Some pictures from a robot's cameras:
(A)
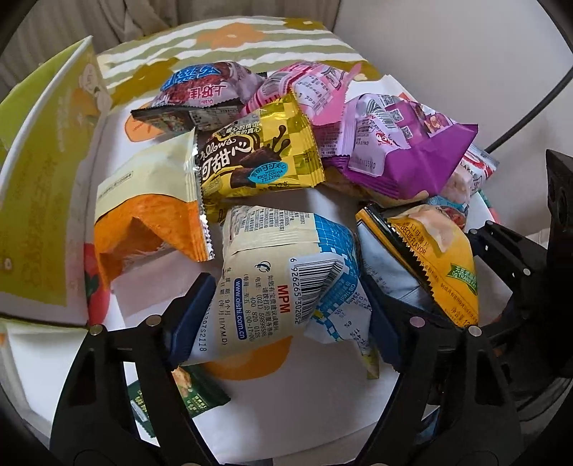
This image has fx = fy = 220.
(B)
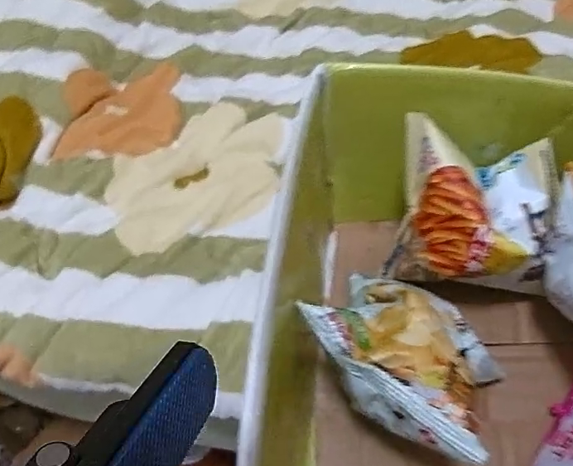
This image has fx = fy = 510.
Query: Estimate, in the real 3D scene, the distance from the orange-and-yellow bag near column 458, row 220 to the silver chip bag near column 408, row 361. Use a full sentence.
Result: The distance from the orange-and-yellow bag near column 458, row 220 to the silver chip bag near column 408, row 361 is 9.9 centimetres.
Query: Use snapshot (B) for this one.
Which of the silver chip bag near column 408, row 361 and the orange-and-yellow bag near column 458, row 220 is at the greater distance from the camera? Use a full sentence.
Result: Between the silver chip bag near column 408, row 361 and the orange-and-yellow bag near column 458, row 220, the object deeper in the scene is the orange-and-yellow bag.
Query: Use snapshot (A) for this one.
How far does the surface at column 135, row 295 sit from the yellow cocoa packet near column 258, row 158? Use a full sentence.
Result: The yellow cocoa packet near column 258, row 158 and the surface at column 135, row 295 sit about 13.7 centimetres from each other.
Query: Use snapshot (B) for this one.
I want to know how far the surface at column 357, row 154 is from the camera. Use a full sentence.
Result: The range from the camera to the surface at column 357, row 154 is 36.3 centimetres.
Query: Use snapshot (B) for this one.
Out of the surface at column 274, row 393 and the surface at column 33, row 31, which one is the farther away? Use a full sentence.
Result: Checking the surface at column 274, row 393 against the surface at column 33, row 31, the farther from the camera turns out to be the surface at column 33, row 31.
